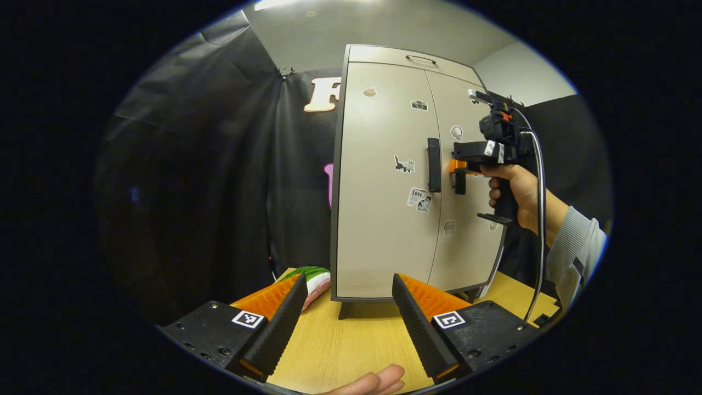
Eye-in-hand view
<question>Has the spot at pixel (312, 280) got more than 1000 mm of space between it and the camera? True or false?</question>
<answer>False.</answer>
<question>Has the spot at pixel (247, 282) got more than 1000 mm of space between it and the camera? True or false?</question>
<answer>False.</answer>
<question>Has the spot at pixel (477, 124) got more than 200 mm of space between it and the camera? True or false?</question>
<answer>True.</answer>
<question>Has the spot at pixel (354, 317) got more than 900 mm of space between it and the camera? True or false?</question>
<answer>False.</answer>
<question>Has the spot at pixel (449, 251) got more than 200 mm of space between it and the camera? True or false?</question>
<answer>True.</answer>
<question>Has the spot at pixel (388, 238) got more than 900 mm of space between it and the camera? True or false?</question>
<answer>False.</answer>
